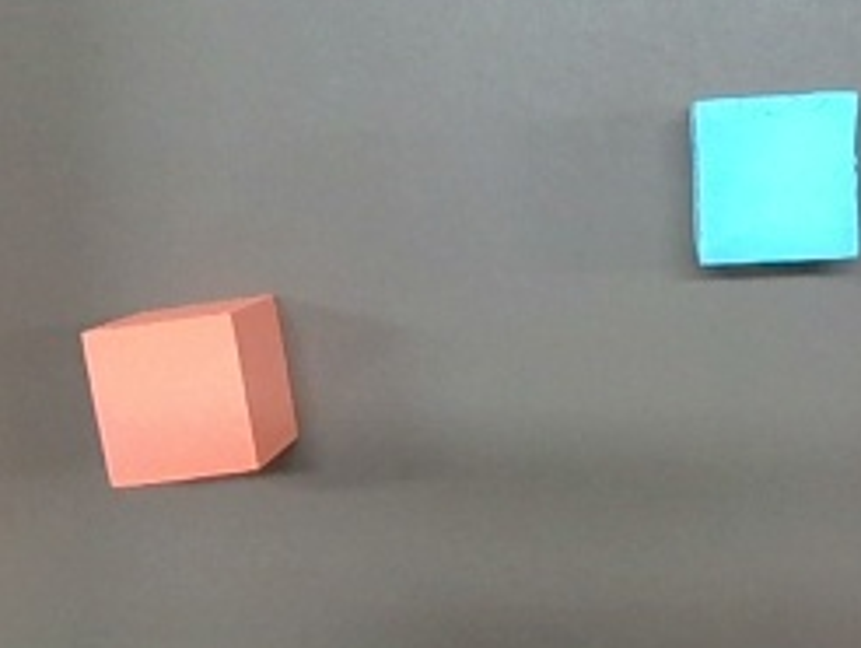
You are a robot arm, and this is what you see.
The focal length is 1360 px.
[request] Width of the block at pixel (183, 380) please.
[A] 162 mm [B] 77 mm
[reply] B
